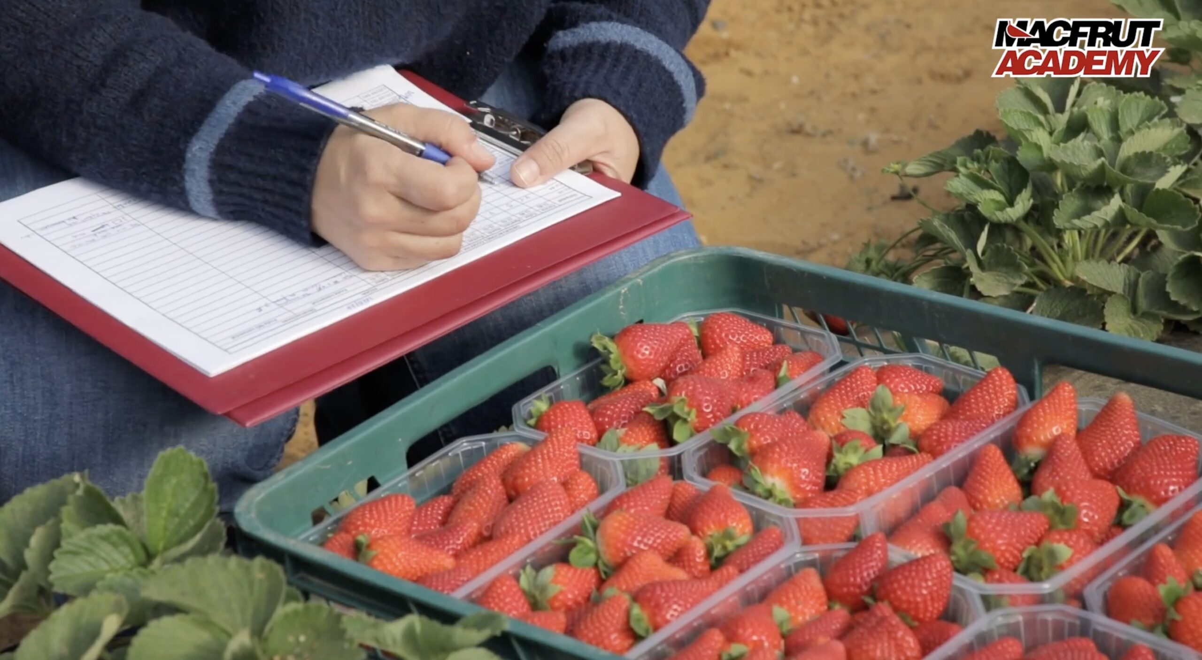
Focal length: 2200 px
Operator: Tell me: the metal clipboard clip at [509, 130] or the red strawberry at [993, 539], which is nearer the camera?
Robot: The red strawberry
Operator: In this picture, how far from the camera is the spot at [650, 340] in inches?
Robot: 44.6 in
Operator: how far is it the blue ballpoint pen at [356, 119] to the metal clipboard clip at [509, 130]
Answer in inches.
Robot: 6.5 in
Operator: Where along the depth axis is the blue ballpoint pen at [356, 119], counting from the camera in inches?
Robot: 43.0 in
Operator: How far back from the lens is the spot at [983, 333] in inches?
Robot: 44.0 in
